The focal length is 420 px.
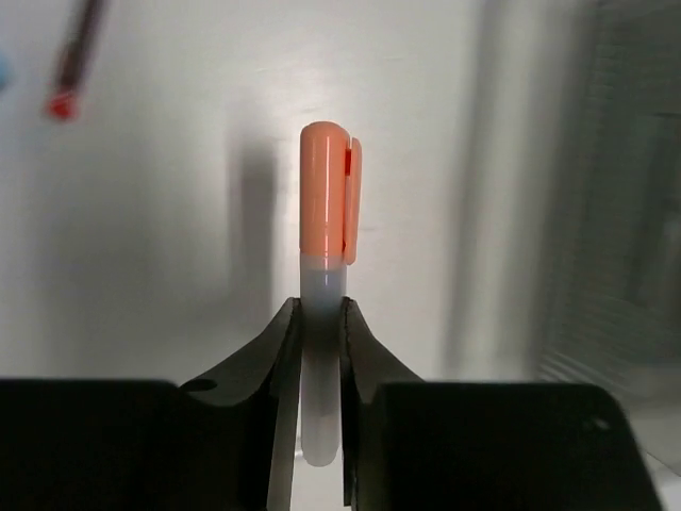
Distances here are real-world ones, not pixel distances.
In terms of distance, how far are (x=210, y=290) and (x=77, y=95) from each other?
0.104 metres

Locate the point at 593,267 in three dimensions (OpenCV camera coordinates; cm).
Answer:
(17.1, 0.4, 28.0)

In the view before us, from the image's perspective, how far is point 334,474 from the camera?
0.258 meters

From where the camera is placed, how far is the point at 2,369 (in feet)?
0.628

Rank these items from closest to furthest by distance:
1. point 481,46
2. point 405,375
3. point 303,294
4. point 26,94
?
1. point 405,375
2. point 303,294
3. point 26,94
4. point 481,46

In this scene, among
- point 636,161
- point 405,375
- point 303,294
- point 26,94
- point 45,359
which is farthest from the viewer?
point 636,161

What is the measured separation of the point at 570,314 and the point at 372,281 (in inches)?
5.99

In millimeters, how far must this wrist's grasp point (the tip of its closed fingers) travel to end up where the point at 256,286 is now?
79

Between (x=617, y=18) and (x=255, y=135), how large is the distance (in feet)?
0.748

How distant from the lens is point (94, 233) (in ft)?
0.626

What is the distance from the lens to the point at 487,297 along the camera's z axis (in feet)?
0.867

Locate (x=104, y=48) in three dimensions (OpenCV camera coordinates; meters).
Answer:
(-0.101, -0.092, 0.177)

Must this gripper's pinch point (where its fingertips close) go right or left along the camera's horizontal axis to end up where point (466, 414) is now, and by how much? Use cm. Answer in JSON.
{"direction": "right", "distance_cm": 1.6}

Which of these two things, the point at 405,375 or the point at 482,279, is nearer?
the point at 405,375

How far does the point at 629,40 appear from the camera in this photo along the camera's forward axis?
0.252 meters

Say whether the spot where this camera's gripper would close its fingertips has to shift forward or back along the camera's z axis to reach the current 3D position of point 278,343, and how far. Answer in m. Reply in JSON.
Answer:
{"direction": "back", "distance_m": 0.051}

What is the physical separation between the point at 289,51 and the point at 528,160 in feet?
0.502

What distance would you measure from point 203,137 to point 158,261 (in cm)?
6.3

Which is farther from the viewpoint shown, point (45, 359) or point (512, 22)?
point (512, 22)

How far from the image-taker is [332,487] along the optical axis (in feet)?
0.854

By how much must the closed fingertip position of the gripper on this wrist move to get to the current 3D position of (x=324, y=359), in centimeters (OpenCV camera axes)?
(0.1, 1.6, -1.1)

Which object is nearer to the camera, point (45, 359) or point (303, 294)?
point (303, 294)

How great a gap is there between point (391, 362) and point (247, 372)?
3.0 cm

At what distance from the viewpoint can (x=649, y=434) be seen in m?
0.223

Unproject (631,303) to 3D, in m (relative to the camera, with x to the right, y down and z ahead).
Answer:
(0.180, 0.026, 0.255)

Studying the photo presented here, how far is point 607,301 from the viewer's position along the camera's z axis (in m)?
0.271

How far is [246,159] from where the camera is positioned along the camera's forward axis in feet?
0.669
